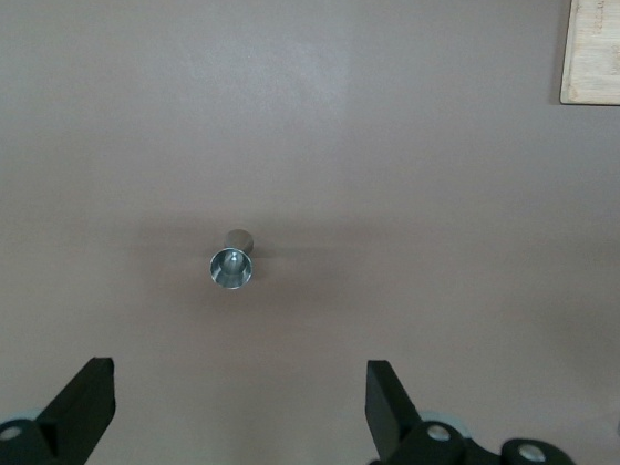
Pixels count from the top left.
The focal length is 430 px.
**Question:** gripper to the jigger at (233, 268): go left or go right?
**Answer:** Left

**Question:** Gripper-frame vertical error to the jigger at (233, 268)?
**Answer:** 43 mm down

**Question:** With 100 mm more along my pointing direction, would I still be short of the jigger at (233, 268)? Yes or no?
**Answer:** Yes

